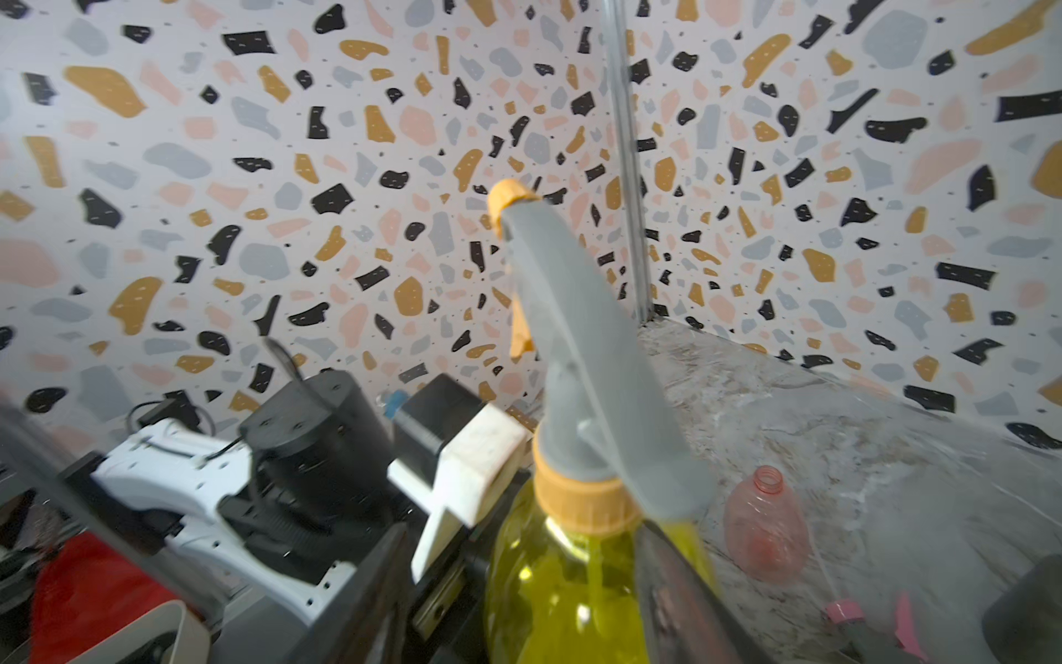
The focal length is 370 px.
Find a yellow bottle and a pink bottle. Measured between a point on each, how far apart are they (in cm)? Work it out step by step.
Yellow bottle: at (563, 592), depth: about 10.3 cm
Pink bottle: at (764, 529), depth: about 42.1 cm
Gap across the image: about 29.8 cm
Depth gap = 42.1 - 10.3 = 31.8 cm
Distance = sqrt(gap across the image^2 + depth gap^2) = sqrt(29.8^2 + 31.8^2) = 43.6 cm
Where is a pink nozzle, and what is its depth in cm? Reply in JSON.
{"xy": [844, 611], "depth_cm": 38.6}
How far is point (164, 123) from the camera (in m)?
0.45
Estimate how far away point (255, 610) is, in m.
0.58
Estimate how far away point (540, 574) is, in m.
0.11
